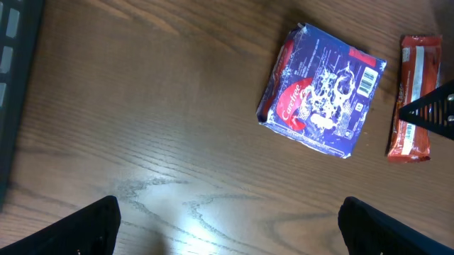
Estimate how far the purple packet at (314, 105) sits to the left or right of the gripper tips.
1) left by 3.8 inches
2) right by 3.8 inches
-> 2
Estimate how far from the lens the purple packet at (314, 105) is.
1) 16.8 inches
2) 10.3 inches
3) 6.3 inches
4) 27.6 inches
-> 2
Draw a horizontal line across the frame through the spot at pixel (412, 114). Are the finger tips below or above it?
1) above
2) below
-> 2
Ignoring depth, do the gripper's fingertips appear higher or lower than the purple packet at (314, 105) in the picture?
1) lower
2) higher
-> 1
